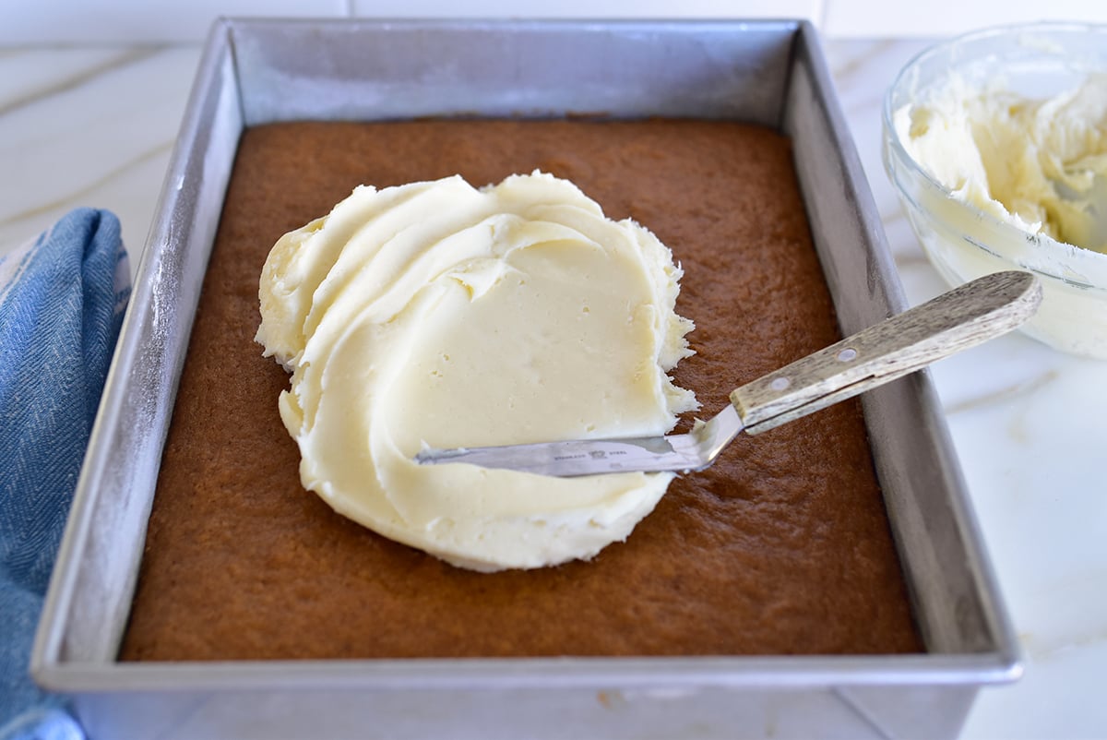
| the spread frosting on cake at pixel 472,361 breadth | 14 cm |
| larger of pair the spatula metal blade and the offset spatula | the offset spatula |
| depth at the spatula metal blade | 54 cm |
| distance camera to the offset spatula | 53 cm |
